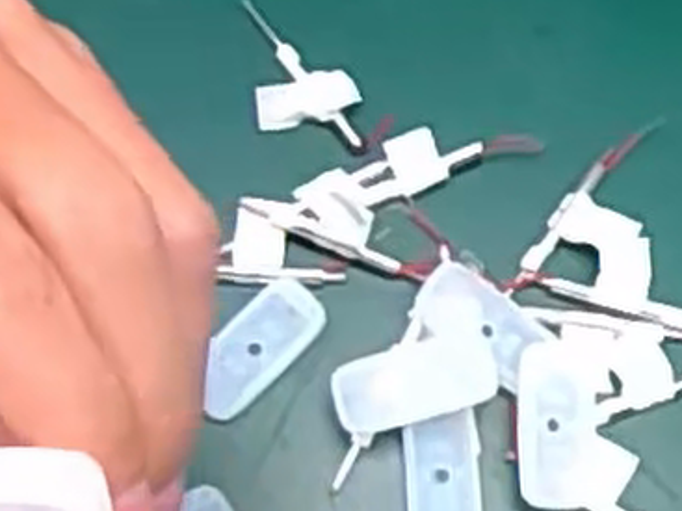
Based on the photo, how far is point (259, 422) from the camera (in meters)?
0.395

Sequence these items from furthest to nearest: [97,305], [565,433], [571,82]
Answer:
[571,82]
[565,433]
[97,305]

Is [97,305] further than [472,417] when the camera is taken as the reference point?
No

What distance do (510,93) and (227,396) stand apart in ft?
0.412

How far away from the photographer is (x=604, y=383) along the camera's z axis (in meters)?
0.397

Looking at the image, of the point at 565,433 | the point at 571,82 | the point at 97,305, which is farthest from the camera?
the point at 571,82

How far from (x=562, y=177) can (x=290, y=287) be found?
87mm

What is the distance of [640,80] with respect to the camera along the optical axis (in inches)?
17.13

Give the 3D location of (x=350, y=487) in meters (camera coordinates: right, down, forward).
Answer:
(0.003, 0.064, 0.390)

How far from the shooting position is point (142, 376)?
20.2cm

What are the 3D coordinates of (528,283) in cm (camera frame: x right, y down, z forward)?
(5.4, 0.8, 40.9)

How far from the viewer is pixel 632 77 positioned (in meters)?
0.435

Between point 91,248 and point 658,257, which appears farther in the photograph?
point 658,257

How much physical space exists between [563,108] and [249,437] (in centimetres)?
13.7

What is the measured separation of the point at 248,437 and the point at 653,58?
0.171 metres

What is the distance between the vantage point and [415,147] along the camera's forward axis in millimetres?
419

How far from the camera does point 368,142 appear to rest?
421 mm

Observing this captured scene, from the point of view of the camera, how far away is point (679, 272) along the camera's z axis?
40.9 centimetres

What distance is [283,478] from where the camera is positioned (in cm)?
39.2

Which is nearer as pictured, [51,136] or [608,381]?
[51,136]

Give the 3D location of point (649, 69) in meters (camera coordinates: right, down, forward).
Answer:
(0.095, -0.057, 0.438)

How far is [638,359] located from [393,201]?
8.3 cm
